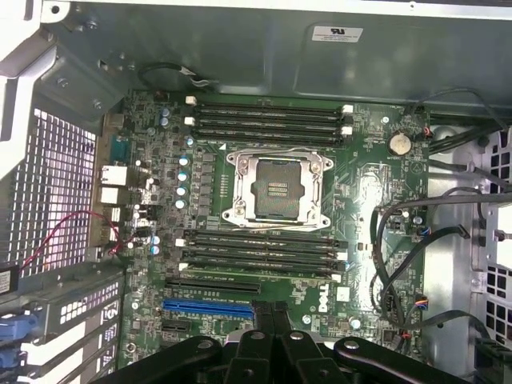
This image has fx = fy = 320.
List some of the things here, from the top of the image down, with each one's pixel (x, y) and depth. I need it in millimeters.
1. black cable: [198, 81]; 292 mm
2. black RAM slot: [221, 108]; 310 mm
3. black RAM slot: [309, 121]; 306 mm
4. black RAM slot: [223, 137]; 310 mm
5. black cable: [449, 143]; 314 mm
6. black cable: [455, 168]; 316 mm
7. silver CPU socket: [277, 189]; 304 mm
8. green computer motherboard: [255, 198]; 303 mm
9. black cable: [482, 222]; 295 mm
10. black cable: [419, 247]; 285 mm
11. black RAM slot: [262, 247]; 302 mm
12. black RAM slot: [198, 258]; 303 mm
13. black RAM slot: [246, 288]; 301 mm
14. blue PCIe slot: [190, 306]; 299 mm
15. black RAM slot: [172, 326]; 301 mm

